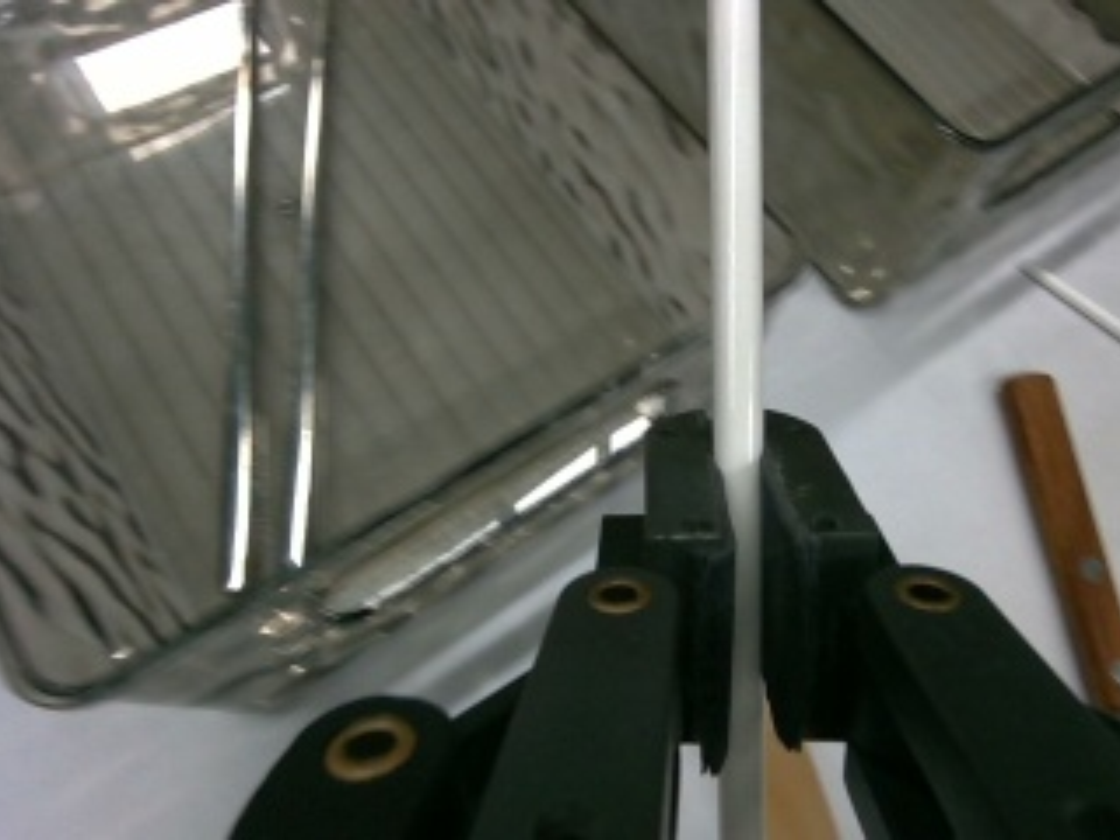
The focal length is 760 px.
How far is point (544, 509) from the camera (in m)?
0.180
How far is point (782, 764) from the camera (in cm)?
18.2
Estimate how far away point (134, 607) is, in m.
0.163
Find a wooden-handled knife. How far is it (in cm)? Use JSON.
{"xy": [1027, 393], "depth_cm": 22.8}
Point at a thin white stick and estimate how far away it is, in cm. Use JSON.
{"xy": [743, 253], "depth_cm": 9.2}
